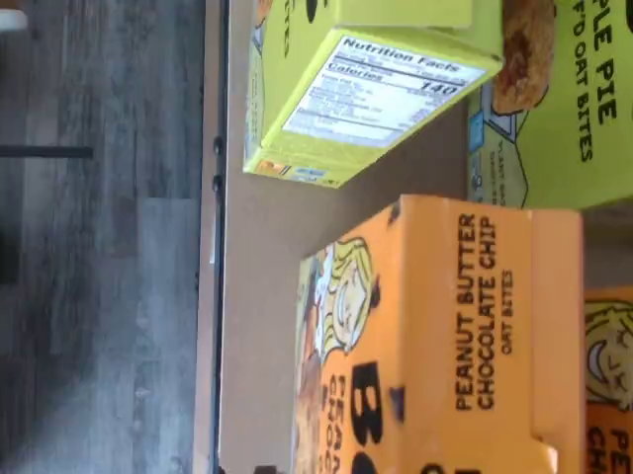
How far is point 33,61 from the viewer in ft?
3.198

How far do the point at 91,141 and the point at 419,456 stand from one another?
3.132 ft

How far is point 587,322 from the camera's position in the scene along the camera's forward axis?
0.221 metres

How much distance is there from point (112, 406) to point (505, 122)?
32.57 inches

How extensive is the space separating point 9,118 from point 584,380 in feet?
3.317

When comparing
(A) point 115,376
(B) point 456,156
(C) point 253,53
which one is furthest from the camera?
(A) point 115,376

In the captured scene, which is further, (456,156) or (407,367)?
(456,156)

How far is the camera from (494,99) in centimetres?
28.9

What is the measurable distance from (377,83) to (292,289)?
13.4 cm

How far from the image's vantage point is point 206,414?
88.4 centimetres

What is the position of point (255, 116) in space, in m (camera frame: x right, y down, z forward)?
(-0.030, -0.057, 0.257)

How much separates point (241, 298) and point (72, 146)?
0.803 meters

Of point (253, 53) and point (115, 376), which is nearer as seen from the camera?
point (253, 53)

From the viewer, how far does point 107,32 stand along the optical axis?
1.006m

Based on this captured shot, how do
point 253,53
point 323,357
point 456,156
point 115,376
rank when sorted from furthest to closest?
point 115,376
point 456,156
point 253,53
point 323,357

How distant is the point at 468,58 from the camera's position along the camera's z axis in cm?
15.7

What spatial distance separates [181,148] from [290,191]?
30.03 inches

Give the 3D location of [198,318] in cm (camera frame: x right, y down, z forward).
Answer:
(-19.4, 10.8, 91.5)

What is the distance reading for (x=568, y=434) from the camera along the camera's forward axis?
14.8 cm

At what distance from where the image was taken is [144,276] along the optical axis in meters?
0.966

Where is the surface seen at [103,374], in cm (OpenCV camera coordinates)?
(-34.4, 19.7, 93.1)

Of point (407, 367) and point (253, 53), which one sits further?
point (253, 53)

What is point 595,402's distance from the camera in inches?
8.38
